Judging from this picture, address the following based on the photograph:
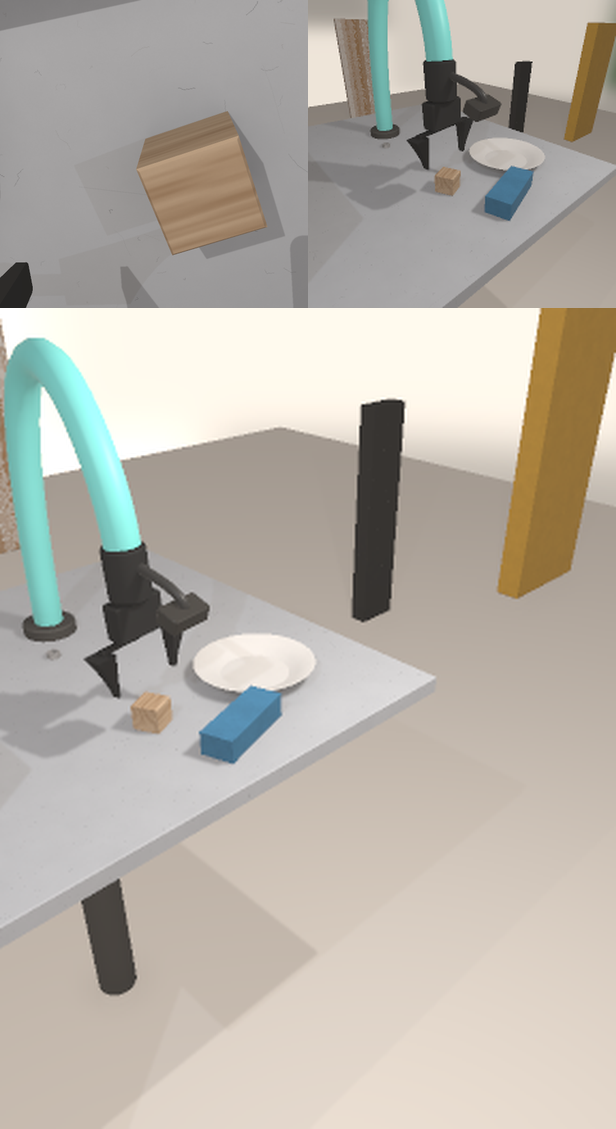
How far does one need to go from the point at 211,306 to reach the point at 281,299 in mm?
40

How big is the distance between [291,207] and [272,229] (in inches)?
0.62

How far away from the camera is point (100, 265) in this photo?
21.7 centimetres

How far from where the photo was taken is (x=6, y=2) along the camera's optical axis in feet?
0.570

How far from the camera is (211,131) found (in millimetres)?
161

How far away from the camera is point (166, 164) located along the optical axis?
15.0 centimetres

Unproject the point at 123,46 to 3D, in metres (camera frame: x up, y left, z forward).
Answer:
(0.048, 0.013, 0.176)

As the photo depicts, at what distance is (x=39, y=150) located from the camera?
19.6 cm

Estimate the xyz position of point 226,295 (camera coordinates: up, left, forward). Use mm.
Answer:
(-79, -40, 218)

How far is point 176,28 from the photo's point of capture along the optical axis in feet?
0.564

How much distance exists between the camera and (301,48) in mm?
171

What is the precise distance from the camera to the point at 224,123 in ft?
0.542

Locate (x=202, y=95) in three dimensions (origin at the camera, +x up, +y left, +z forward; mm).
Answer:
(27, -23, 181)

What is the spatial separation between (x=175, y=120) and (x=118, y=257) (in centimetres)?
8.2

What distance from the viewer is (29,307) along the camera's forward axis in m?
0.229
